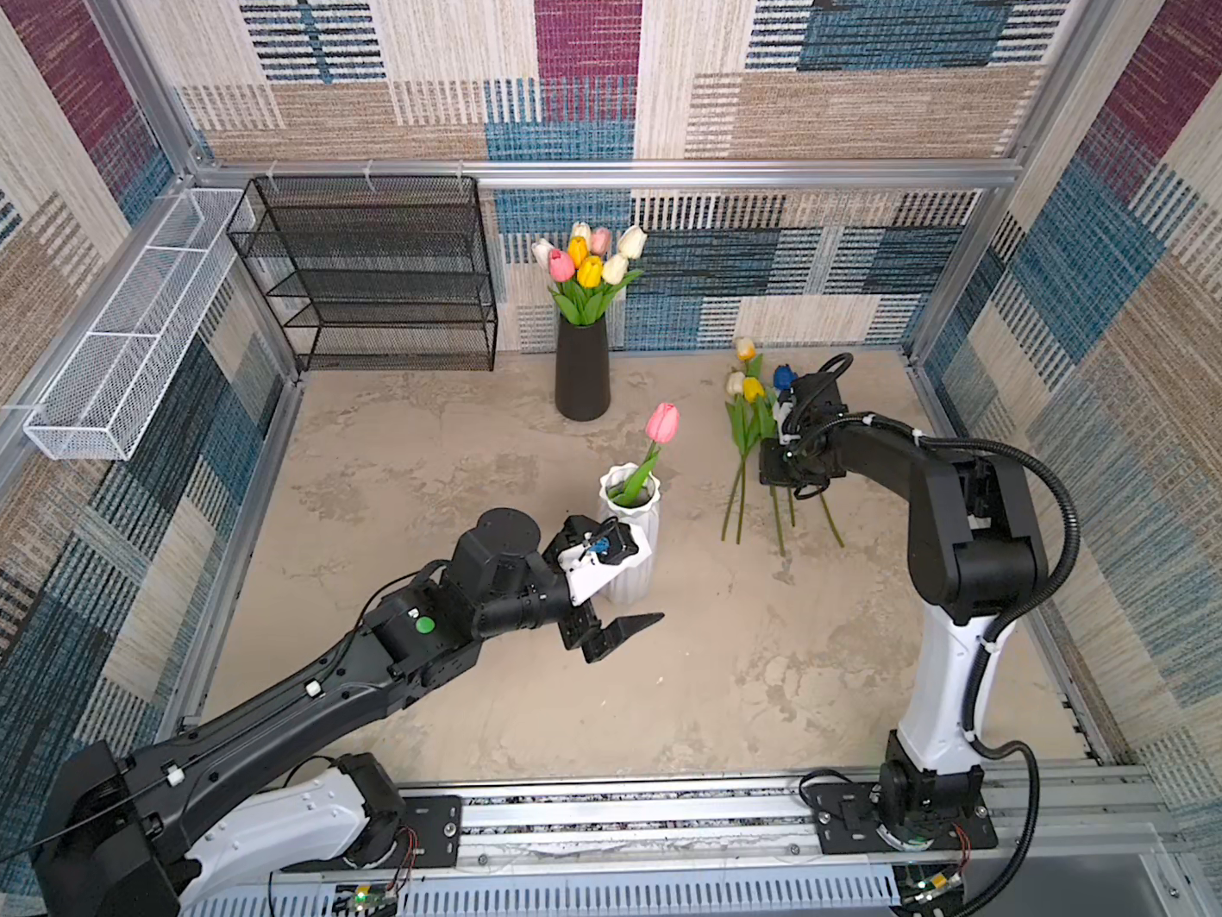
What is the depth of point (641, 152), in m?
0.976
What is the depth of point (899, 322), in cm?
125.0
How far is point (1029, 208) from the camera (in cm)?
97.9
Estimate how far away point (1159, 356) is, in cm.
75.6
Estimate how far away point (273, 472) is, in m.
1.092
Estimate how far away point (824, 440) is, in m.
0.798
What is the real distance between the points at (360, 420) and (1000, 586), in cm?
96.0
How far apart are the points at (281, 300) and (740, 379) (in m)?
0.830
